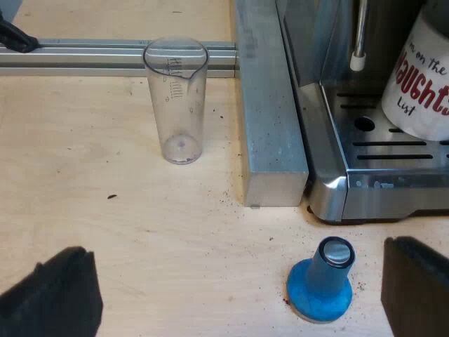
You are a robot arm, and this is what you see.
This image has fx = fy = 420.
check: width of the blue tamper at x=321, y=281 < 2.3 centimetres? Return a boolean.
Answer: false
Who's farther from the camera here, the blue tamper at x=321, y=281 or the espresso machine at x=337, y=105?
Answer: espresso machine
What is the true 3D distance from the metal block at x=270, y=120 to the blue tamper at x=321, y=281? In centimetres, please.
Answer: 15.4
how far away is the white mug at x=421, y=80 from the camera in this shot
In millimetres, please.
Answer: 338
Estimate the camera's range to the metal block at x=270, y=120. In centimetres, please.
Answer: 38.3
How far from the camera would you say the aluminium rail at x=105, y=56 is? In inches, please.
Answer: 18.4
